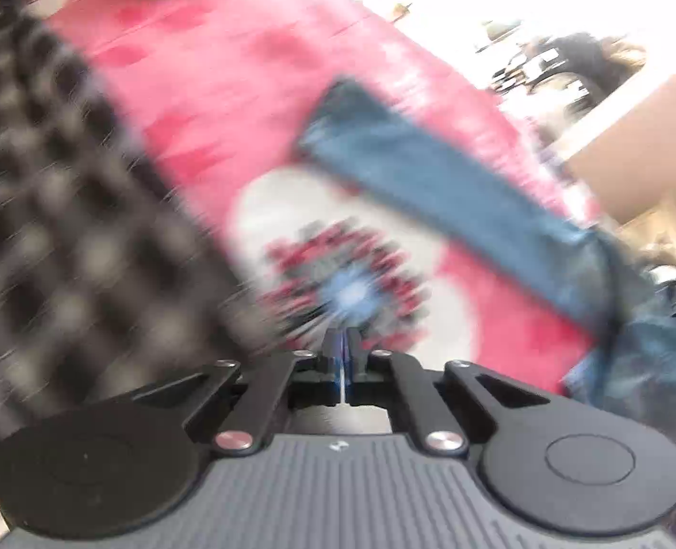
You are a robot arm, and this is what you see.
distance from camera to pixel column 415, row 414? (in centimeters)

approximately 6.8 cm

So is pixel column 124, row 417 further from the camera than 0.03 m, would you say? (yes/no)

yes

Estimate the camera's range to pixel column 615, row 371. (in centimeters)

approximately 34.2 cm

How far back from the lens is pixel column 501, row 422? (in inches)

approximately 2.5 in

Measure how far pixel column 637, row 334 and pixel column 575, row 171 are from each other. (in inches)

approximately 45.6 in

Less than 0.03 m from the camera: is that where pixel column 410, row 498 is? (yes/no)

no

